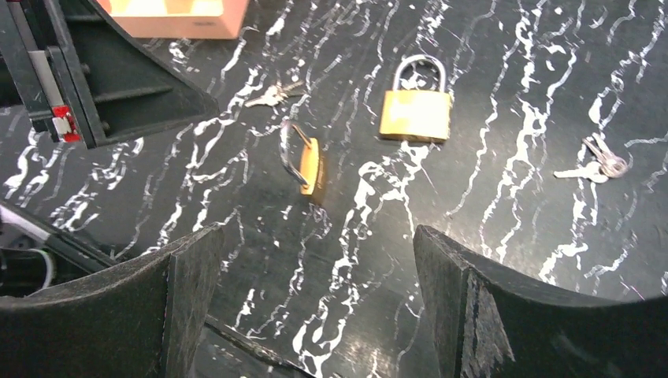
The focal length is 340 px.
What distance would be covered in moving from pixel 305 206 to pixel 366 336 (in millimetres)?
142

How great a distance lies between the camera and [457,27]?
38.3 centimetres

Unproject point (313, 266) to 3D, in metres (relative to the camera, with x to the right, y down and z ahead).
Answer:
(-0.021, 0.075, 0.346)

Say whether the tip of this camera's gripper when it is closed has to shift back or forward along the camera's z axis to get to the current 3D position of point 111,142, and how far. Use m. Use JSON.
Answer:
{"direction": "forward", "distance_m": 0.033}

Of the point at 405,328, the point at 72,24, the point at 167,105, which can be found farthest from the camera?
the point at 405,328

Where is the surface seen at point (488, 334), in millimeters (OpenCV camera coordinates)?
(36, 33, 80)

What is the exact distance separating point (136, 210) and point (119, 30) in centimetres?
28.5

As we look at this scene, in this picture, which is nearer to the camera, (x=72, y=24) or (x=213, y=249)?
(x=213, y=249)

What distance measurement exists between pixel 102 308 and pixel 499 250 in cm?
31.7

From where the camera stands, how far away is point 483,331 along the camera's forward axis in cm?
8.2

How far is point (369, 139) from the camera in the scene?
36.9 centimetres

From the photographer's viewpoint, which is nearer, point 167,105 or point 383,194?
point 167,105

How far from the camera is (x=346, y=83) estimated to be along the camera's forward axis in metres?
0.39

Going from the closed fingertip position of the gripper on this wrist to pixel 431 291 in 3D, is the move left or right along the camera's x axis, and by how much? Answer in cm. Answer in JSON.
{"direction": "right", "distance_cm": 4.3}

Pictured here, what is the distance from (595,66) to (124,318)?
1.427ft

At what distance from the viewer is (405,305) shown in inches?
12.56

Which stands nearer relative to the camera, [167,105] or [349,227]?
[167,105]

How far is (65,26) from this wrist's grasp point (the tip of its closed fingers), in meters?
0.15

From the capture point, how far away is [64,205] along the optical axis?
43.4cm

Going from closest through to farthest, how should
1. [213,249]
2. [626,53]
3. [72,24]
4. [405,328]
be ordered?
1. [213,249]
2. [72,24]
3. [405,328]
4. [626,53]

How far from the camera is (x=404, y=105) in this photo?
35.5 centimetres

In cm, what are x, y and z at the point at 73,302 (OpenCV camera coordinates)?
(-5.2, 2.2, 6.7)

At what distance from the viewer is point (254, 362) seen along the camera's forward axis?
1.100 ft

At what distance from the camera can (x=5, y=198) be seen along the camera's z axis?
1.504 ft

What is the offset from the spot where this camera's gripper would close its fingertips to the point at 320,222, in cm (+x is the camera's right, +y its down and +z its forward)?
(-0.7, 1.4, 20.8)

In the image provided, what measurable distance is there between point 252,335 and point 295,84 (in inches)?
11.09

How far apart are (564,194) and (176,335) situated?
0.34 metres
